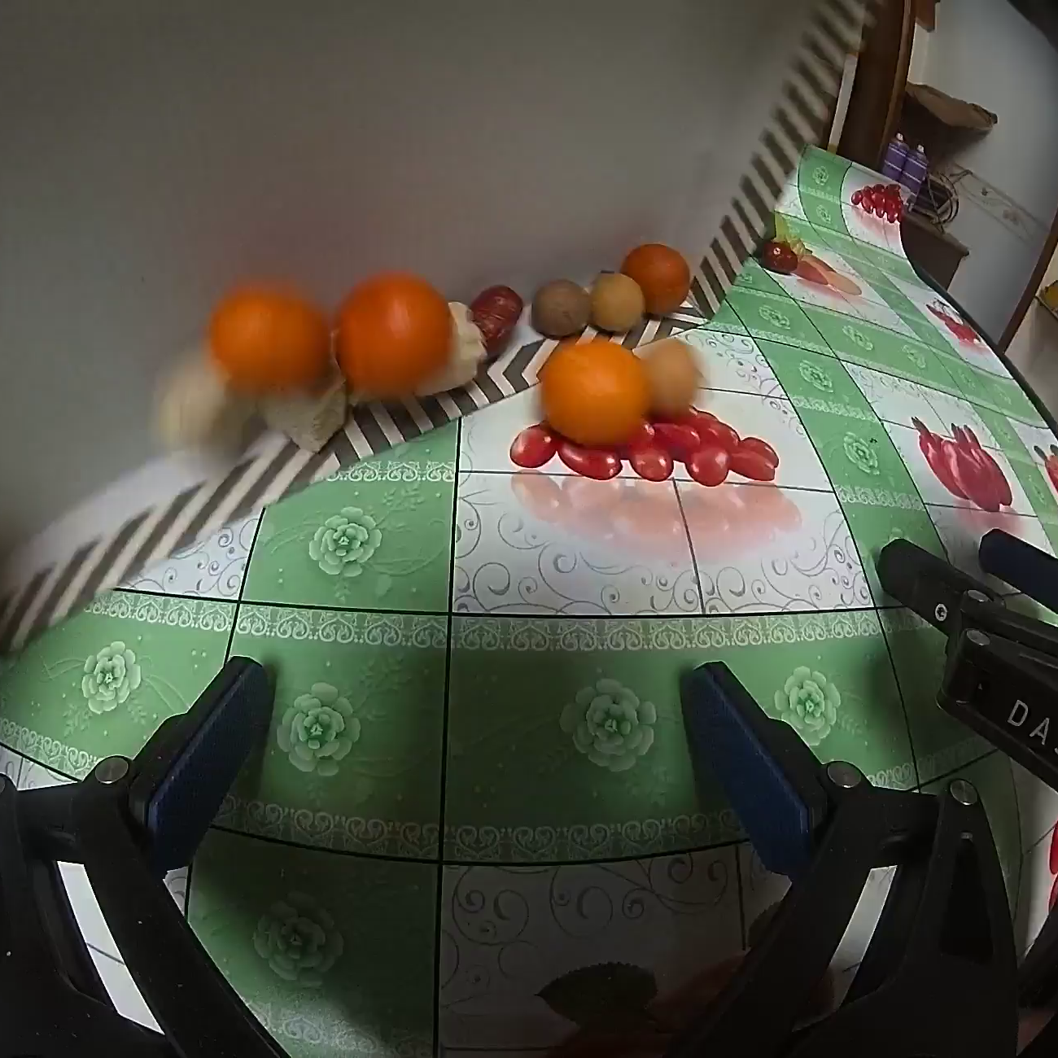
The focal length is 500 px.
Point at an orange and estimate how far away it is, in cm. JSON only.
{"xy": [595, 395], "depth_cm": 14.0}
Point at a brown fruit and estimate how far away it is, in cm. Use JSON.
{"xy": [617, 299], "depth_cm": 17.3}
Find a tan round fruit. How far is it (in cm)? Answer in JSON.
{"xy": [671, 369], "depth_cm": 15.3}
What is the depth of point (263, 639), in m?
0.119
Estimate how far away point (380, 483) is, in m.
0.148
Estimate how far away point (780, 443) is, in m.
0.161
